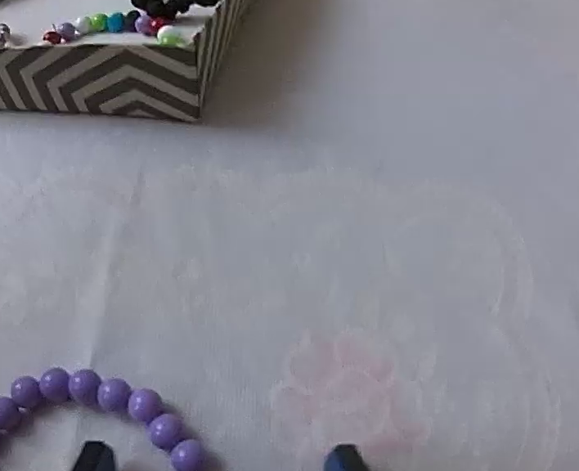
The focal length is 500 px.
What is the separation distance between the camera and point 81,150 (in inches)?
7.17

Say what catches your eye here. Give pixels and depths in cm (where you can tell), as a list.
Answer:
- white tablecloth [401, 136]: 19.7 cm
- purple bead bracelet [185, 463]
- striped box [42, 82]: 18.1 cm

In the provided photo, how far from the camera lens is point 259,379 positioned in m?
0.134

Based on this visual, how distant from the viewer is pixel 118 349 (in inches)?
5.33

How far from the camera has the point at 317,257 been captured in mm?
159

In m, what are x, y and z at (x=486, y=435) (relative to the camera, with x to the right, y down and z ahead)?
(0.059, 0.054, 0.129)

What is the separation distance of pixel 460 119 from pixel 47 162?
0.172 metres

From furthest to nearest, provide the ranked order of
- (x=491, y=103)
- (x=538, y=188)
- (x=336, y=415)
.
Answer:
(x=491, y=103)
(x=538, y=188)
(x=336, y=415)

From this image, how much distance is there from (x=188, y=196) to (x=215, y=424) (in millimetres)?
80

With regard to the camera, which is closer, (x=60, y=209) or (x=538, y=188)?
(x=60, y=209)

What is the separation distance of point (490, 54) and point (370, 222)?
14.9cm

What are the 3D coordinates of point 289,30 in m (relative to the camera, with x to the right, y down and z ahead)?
(0.003, -0.104, 0.240)

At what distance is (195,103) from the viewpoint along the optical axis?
184 mm

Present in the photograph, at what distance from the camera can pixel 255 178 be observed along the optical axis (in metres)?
0.177

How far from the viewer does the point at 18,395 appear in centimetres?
11.8

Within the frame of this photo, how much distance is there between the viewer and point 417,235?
16.8 cm

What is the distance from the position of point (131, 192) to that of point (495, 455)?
146 mm

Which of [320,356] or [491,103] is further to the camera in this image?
[491,103]
